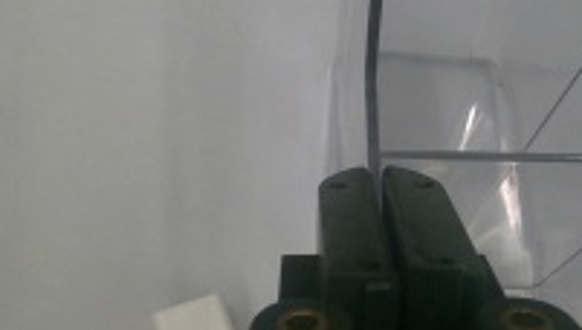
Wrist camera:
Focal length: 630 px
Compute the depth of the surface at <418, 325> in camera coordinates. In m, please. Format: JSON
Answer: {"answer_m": 0.075}
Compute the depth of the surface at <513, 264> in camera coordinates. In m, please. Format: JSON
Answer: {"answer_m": 0.202}
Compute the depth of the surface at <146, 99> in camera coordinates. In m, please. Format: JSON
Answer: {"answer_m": 0.209}
